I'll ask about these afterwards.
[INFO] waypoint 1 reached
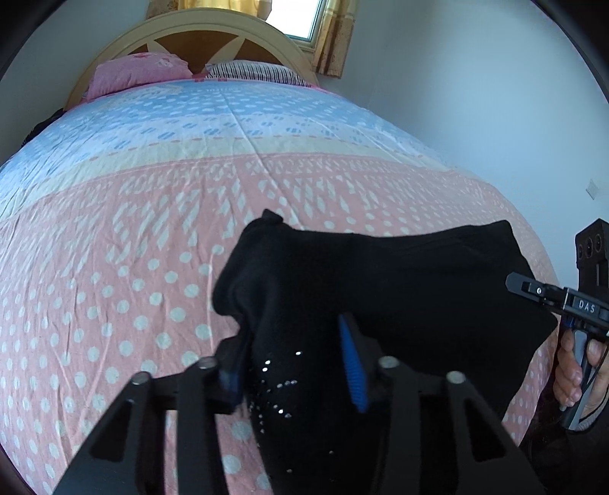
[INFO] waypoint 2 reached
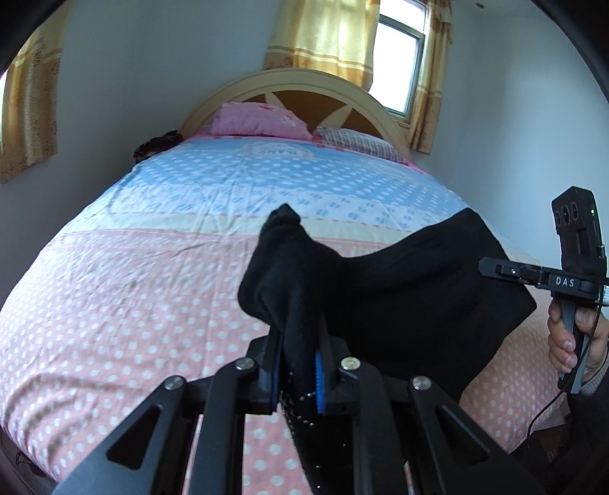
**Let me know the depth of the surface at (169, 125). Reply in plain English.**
142.9 cm.

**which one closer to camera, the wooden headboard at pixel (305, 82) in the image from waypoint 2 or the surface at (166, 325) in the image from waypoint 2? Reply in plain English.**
The nearer one is the surface at (166, 325) in the image from waypoint 2.

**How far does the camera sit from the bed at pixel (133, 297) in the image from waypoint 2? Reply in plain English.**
It's roughly 23.6 cm from the lens.

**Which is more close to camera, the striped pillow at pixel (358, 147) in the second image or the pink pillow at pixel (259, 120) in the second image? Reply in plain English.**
The pink pillow is closest.

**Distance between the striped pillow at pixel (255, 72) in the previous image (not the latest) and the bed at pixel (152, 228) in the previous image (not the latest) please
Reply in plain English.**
136.6 cm or so.

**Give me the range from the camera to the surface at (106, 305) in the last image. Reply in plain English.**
Its depth is about 21.3 cm.

